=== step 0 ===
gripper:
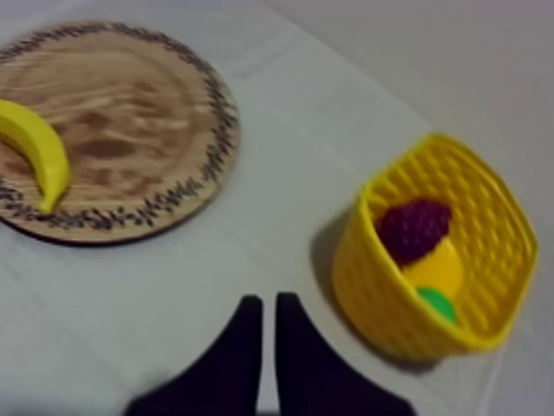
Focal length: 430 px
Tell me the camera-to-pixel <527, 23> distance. ~48.0 cm
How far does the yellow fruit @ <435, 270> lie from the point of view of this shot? ~44.5 cm
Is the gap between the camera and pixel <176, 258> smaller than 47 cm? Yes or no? yes
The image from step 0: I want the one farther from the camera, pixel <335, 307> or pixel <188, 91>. pixel <188, 91>
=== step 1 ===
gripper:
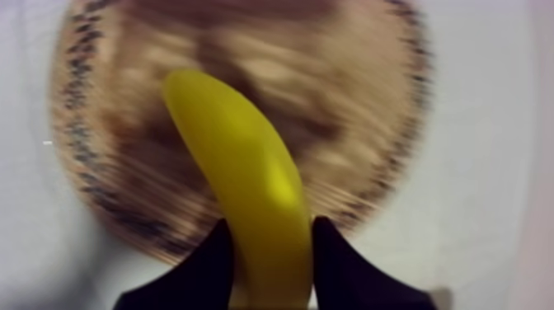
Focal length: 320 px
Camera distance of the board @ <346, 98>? ~24.5 cm
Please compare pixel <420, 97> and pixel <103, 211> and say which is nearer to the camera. pixel <103, 211>
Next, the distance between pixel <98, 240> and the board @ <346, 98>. ~22.7 cm
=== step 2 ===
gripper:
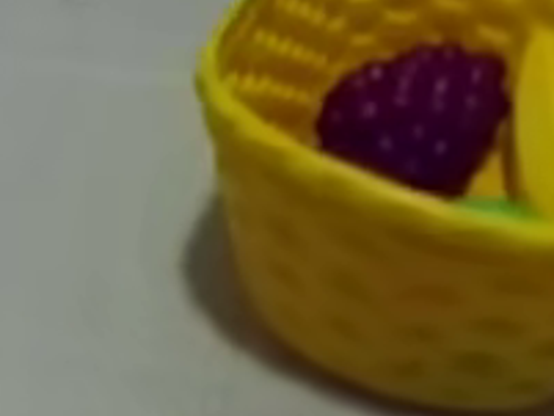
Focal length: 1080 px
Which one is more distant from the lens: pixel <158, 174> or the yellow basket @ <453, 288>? pixel <158, 174>
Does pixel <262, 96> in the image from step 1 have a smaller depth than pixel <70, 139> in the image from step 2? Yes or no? yes
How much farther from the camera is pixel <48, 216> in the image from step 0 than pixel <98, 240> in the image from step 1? 10.2 cm
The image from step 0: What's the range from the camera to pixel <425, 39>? ~56.3 cm
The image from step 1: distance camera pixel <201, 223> ~23.3 cm
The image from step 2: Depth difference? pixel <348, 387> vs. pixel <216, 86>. ~4.8 cm
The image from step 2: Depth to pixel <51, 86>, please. ~47.6 cm
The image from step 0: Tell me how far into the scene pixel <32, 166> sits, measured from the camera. ~34.0 cm
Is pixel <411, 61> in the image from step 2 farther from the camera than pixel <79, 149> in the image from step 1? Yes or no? yes
